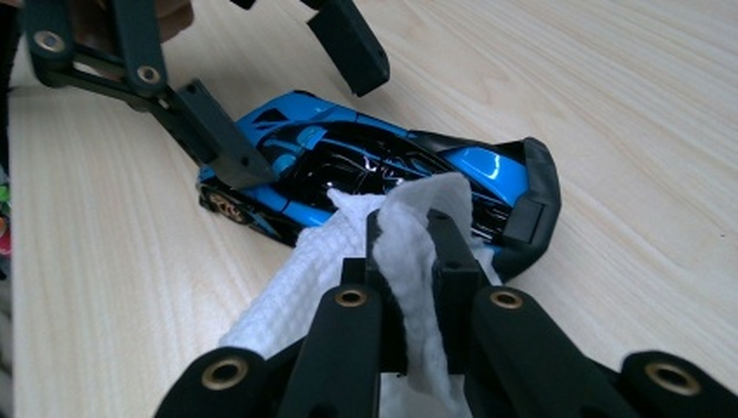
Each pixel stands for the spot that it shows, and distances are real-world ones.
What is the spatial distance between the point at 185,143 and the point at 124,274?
0.072 metres

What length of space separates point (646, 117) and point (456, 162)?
117 mm

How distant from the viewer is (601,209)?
0.517ft

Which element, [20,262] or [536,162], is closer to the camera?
[536,162]

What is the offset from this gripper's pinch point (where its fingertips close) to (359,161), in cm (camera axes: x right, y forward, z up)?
(-1.2, 3.7, 2.5)

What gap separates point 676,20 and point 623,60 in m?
0.057

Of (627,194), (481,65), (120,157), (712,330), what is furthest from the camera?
(481,65)

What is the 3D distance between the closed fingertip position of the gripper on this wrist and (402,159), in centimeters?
4.4

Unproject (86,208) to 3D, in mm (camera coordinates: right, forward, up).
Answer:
(-137, 182, 0)

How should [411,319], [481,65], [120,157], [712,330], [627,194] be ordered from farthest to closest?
[481,65] → [120,157] → [627,194] → [712,330] → [411,319]

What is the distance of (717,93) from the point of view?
0.191m

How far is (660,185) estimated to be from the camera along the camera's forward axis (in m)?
0.162

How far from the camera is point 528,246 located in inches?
4.44

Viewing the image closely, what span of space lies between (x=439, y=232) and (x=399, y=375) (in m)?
0.032

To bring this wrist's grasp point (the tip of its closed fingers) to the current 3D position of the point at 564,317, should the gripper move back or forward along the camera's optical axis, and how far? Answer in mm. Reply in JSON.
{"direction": "forward", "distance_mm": 21}

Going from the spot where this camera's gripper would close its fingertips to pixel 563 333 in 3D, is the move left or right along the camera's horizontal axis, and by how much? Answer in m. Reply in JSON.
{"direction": "right", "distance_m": 0.022}

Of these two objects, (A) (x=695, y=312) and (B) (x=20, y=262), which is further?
(B) (x=20, y=262)

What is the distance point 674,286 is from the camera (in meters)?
0.136

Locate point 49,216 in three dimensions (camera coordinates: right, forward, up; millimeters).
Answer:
(-153, 180, -4)

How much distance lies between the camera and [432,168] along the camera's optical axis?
0.141 metres

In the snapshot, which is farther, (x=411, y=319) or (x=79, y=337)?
(x=79, y=337)

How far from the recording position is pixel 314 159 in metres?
0.153

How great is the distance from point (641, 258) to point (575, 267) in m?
0.026

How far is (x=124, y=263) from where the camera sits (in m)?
0.162

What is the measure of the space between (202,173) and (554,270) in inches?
5.81

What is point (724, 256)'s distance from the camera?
0.141 meters

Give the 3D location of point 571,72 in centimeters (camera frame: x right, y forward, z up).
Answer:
(11.4, 21.1, 7.7)
